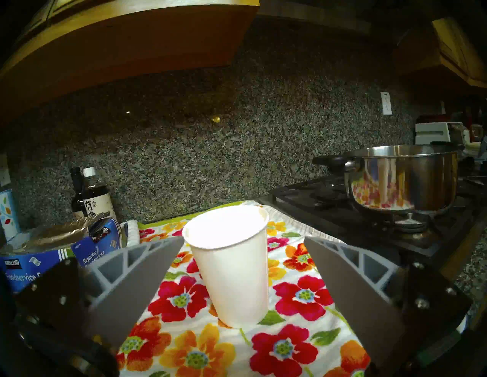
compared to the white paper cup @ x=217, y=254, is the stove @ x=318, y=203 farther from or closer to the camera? farther
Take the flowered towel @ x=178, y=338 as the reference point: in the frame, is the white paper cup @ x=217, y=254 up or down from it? up
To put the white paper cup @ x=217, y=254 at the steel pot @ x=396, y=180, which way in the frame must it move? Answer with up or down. up
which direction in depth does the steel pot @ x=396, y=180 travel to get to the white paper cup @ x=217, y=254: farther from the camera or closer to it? closer
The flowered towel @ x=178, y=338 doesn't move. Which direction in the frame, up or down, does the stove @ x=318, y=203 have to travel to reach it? down
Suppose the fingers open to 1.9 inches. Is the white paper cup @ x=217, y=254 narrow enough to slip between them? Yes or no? no
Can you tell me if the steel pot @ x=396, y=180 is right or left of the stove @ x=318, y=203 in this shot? right
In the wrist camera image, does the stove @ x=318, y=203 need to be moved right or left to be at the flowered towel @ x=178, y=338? left
